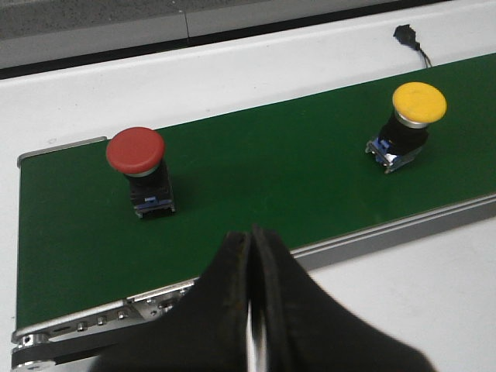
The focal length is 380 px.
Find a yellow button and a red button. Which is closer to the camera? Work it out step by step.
Yellow button: at (421, 104), depth ≈ 27.5 cm
Red button: at (136, 149), depth ≈ 24.7 cm
Comparison: 24.7 < 27.5
Closer to the camera: red button
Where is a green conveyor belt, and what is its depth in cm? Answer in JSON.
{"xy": [284, 167], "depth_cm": 33.4}
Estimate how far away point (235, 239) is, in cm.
11.2
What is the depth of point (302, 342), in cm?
6.2
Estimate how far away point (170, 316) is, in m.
0.07
